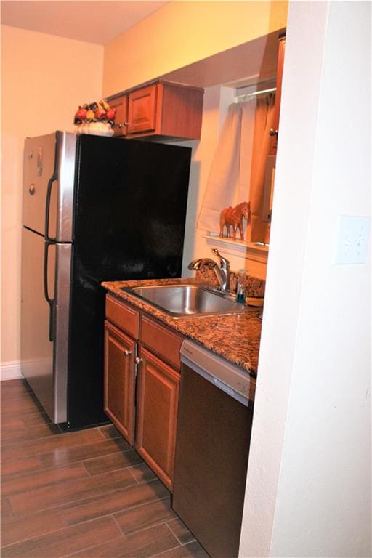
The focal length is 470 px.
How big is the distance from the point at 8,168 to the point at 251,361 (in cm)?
247

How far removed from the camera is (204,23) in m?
2.17

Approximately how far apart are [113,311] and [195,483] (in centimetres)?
105

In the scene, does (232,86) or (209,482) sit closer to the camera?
(209,482)

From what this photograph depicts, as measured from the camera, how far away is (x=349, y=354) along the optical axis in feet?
3.93

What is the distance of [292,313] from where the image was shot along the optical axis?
1.07 m

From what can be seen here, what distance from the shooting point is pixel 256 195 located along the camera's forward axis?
8.45 ft

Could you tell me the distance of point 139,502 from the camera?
7.14 ft

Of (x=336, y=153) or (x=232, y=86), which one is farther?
(x=232, y=86)

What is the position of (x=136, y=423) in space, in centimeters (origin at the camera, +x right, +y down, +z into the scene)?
(-25, 73, 236)

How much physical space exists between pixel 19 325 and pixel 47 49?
193 cm

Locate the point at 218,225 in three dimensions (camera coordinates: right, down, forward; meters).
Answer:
(0.19, -0.32, 2.83)

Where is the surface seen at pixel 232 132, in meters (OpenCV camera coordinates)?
(0.26, -0.83, 2.67)

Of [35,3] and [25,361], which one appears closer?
[35,3]

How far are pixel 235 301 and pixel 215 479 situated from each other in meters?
0.98

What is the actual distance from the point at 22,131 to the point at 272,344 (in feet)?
9.02

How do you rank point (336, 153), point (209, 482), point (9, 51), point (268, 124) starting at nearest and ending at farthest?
point (336, 153)
point (209, 482)
point (268, 124)
point (9, 51)

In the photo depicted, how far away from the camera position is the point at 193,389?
1.79 meters

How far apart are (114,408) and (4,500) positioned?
2.28 ft

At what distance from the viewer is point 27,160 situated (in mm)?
3045

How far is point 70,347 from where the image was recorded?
2.69 meters

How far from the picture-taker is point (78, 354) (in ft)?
8.89

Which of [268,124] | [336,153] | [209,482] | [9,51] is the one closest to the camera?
[336,153]
